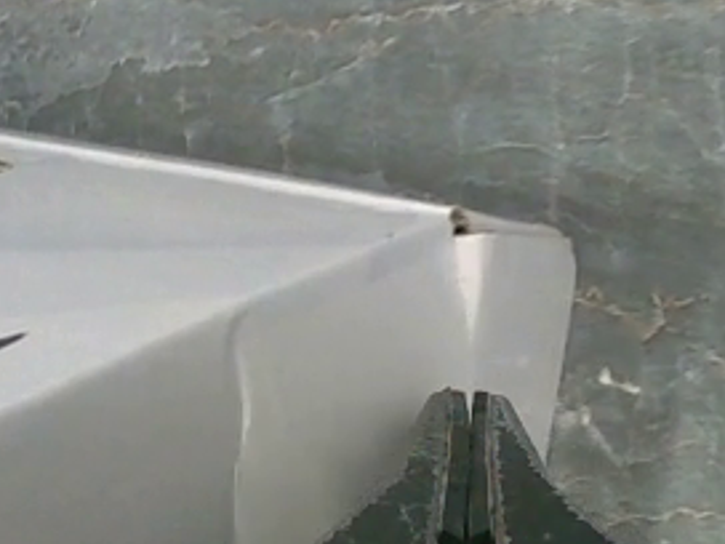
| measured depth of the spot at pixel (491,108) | 23.1 centimeters. |
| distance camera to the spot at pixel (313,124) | 25.2 centimeters. |
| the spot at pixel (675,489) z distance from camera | 21.3 centimeters. |
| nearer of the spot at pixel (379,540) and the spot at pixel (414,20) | The spot at pixel (379,540). |
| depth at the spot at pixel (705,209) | 20.9 centimeters. |
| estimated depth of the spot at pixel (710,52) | 20.8 centimeters. |
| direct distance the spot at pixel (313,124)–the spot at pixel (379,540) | 16.8 centimeters. |
